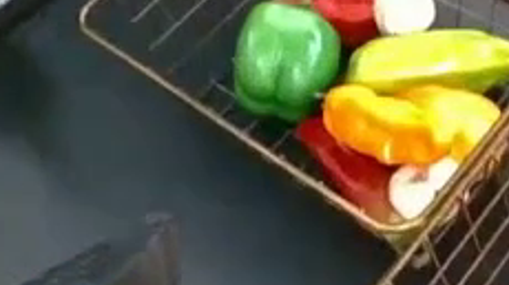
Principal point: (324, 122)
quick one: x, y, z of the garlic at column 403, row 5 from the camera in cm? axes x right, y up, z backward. (4.8, 8.4, -52.4)
